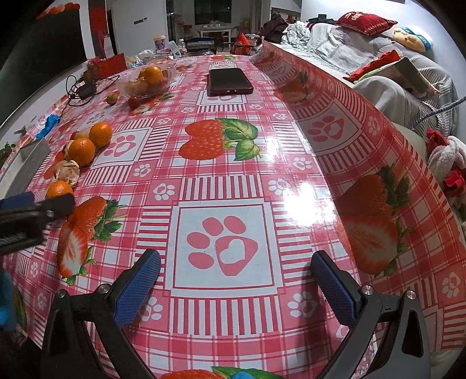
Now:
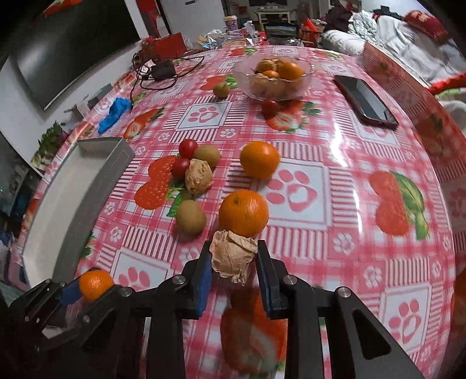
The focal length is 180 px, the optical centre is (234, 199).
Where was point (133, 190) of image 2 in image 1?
[44, 171]
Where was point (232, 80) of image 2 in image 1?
hidden
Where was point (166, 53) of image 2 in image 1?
[108, 73]
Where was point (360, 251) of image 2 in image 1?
[154, 174]
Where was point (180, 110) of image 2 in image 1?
[85, 118]
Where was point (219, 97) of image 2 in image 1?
[110, 104]
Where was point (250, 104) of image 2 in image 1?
[126, 104]
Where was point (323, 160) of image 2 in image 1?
[152, 125]
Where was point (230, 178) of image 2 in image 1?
hidden
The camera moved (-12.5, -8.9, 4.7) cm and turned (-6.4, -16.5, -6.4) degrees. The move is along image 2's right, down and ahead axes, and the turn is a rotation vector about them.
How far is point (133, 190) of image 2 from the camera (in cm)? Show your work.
Match in image 1: (44, 171)
Lens distortion: too large to triangulate
Depth by eye ≈ 18.8 cm
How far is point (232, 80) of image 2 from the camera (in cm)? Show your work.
Match in image 1: hidden, so can't triangulate
Depth by eye ≈ 29.0 cm
